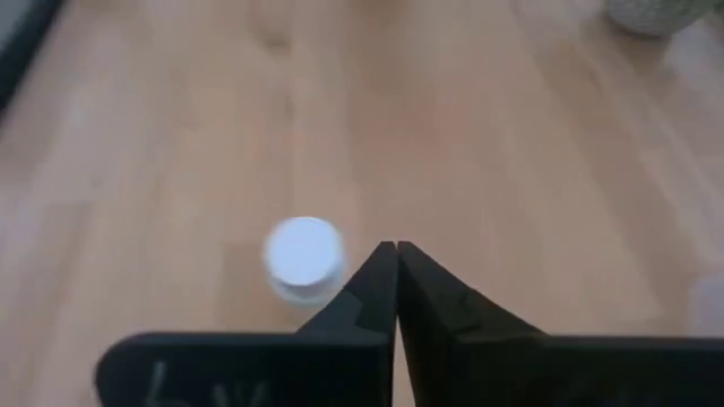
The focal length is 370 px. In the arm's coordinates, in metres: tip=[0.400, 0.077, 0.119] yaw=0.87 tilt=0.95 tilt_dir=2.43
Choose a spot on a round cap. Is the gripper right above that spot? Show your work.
Round cap: at (306, 259)
Going straight down, the gripper lands at: (373, 356)
Offset right in the image ≈ -0.035 m
Offset up in the image ≈ 0.027 m
Image right, in the arm's axes = (cos(yaw), sin(yaw)) = (cos(0.87), sin(0.87)) = (0.645, 0.764)
Image up, in the arm's axes = (-sin(yaw), cos(yaw)) = (-0.764, 0.645)
Move = offset right · image right + offset up · image up = -0.035 · (0.645, 0.764) + 0.027 · (-0.764, 0.645) = (-0.043, -0.009) m
New position = tip + move = (0.400, 0.077) + (-0.043, -0.009) = (0.357, 0.068) m
Length of the move = √((-0.043)² + (-0.009)²) = 0.044 m
Lined up (within 0.02 m)? 0.044 ≥ 0.02, so no
